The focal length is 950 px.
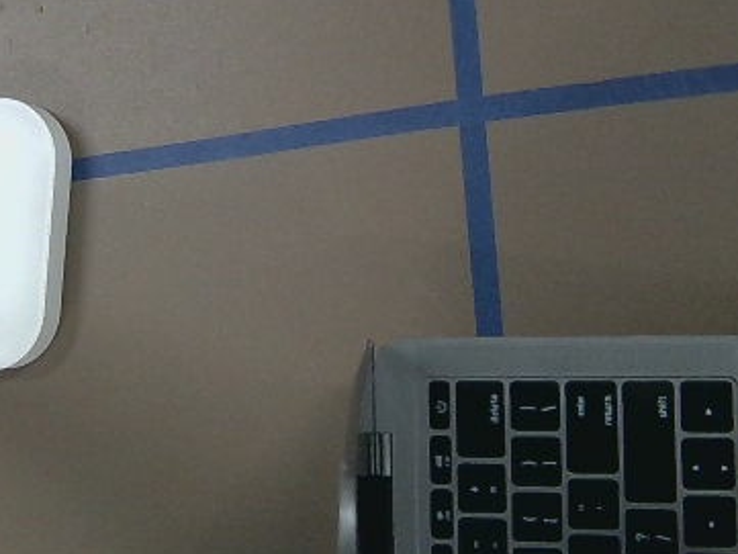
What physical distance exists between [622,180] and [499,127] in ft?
0.160

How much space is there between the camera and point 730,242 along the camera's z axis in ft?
1.143

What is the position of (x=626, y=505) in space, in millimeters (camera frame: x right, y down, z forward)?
(91, 81, 348)

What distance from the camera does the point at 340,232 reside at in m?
0.380

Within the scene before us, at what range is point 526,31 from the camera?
36.4 cm

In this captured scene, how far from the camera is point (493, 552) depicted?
0.358 meters

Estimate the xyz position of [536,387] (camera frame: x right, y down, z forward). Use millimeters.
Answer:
(61, 40, 355)

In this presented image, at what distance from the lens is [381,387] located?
0.368 metres

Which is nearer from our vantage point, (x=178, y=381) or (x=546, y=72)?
(x=546, y=72)

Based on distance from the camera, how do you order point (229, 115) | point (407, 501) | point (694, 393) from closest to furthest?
point (694, 393) < point (407, 501) < point (229, 115)

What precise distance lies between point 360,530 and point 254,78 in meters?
0.237

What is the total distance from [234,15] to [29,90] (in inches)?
4.00

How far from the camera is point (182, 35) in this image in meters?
0.396

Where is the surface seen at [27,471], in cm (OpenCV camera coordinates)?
(-15.2, 8.7, 41.2)

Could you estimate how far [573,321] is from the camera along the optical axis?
36.0 centimetres

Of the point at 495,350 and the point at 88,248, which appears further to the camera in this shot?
the point at 88,248

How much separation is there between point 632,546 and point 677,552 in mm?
15

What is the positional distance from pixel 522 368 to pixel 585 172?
7.6 centimetres

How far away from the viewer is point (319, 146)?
38.3 cm

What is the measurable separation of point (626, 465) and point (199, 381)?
6.67 inches

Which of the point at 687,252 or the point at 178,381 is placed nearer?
the point at 687,252

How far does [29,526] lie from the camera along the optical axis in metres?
0.412

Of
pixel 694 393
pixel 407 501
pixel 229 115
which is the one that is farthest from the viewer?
pixel 229 115
